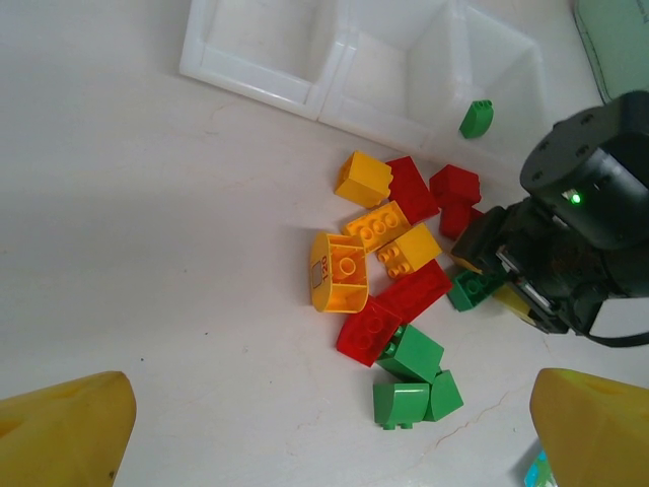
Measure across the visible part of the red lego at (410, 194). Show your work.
True span ~ 6.2 cm
Opposite edges: (390, 161), (424, 218)
Span in the image = sqrt((424 - 390)**2 + (218 - 161)**2) = 66 px
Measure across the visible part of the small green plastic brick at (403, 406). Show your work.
True span ~ 4.0 cm
Opposite edges: (374, 406), (427, 406)
Span in the image = 427 - 374 = 53 px
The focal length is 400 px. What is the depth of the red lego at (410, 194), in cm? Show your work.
Depth = focal length * true span / span in the image = 400 * 6.2 / 66 = 37.6 cm
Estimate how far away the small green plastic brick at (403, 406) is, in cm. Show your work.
Depth = focal length * true span / span in the image = 400 * 4.0 / 53 = 30.2 cm
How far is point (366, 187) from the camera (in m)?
0.35
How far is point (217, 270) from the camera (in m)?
0.30
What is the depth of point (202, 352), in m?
0.28
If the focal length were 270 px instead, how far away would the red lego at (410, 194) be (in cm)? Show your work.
Depth = focal length * true span / span in the image = 270 * 6.2 / 66 = 25.4 cm
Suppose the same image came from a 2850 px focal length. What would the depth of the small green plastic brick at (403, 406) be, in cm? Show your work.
Depth = focal length * true span / span in the image = 2850 * 4.0 / 53 = 215.1 cm
